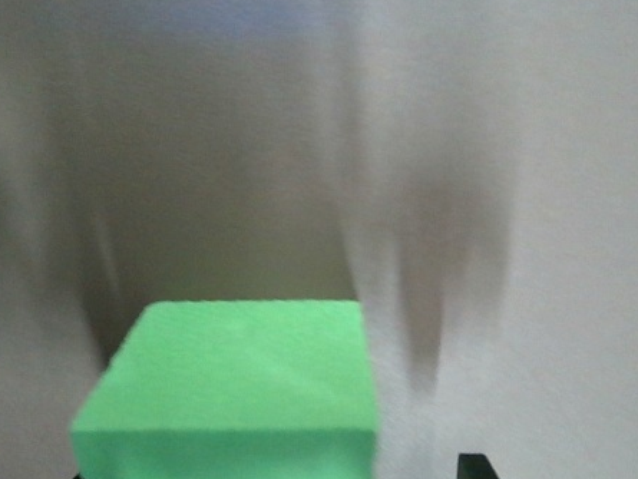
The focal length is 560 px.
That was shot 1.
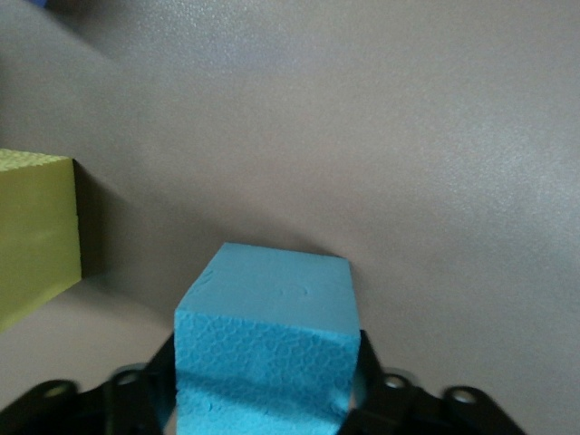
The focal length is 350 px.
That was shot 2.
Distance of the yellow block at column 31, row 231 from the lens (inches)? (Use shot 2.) 5.7
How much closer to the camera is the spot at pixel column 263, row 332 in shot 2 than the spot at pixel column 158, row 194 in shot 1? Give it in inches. 1.7
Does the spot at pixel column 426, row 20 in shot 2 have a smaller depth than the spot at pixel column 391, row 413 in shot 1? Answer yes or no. yes
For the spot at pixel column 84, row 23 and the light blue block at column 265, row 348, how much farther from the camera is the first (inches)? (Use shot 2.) 1.4
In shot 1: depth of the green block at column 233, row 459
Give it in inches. 4.0
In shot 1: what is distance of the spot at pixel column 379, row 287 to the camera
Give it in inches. 6.3
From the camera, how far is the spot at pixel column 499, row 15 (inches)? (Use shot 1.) 5.5
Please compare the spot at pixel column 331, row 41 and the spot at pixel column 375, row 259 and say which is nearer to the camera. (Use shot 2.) spot at pixel column 331, row 41
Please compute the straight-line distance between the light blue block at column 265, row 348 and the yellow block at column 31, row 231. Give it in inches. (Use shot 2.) 4.4
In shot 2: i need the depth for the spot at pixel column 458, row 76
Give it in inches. 5.4
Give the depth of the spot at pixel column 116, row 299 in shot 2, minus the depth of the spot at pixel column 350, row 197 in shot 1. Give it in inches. 1.2
